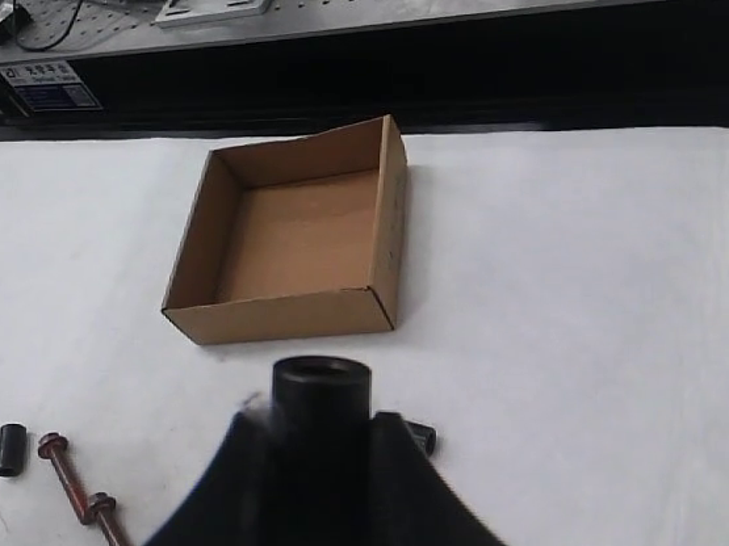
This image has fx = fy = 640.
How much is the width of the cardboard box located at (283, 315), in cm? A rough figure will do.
16 cm
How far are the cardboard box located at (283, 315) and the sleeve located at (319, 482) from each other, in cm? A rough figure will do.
30 cm
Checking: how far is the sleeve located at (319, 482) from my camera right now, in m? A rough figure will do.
0.10 m
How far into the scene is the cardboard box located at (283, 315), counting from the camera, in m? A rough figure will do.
0.40 m
